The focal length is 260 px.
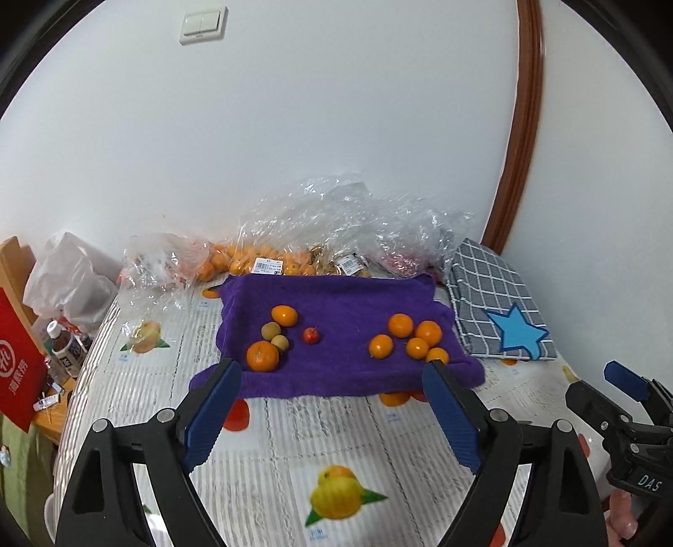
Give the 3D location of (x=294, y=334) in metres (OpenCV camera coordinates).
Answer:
(-0.059, 0.064, 0.376)

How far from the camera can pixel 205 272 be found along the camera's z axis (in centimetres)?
44.4

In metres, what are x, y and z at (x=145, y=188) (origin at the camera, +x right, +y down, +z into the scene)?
(-0.402, -0.218, 0.414)

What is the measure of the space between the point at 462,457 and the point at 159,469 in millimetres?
93

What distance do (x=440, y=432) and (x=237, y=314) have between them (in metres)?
0.320

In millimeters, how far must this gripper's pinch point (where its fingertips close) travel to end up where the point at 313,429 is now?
183

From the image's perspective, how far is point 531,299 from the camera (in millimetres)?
475

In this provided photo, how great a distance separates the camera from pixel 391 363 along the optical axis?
1.153ft

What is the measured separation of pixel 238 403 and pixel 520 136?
0.868m

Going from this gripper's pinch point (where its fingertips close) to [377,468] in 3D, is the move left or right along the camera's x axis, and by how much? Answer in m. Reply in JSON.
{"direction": "right", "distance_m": 0.047}

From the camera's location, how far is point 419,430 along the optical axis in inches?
10.66

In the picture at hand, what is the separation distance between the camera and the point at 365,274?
1.668 ft

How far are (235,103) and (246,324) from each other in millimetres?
412

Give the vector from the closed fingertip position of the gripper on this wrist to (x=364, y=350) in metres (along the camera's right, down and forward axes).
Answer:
(0.044, 0.051, 0.237)

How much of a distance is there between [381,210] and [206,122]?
39.4cm

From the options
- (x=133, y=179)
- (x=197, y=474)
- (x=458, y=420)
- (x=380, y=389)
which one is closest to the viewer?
(x=458, y=420)

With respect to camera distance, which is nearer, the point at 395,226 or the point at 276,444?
the point at 276,444

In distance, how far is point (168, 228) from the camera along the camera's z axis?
0.481 meters

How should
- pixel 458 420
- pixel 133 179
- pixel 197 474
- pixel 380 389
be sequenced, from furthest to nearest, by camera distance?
1. pixel 133 179
2. pixel 380 389
3. pixel 197 474
4. pixel 458 420

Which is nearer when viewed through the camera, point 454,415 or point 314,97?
point 454,415

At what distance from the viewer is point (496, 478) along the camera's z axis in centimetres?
4.4

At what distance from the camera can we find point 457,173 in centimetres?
56.5

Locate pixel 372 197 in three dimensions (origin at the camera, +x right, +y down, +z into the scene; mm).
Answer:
(84, -204, 535)

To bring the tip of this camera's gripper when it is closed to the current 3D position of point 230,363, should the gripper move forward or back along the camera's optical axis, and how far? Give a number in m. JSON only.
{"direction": "back", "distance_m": 0.026}

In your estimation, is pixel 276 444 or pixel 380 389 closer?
pixel 276 444

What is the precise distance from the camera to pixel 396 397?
312mm

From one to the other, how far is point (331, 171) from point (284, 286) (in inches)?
10.46
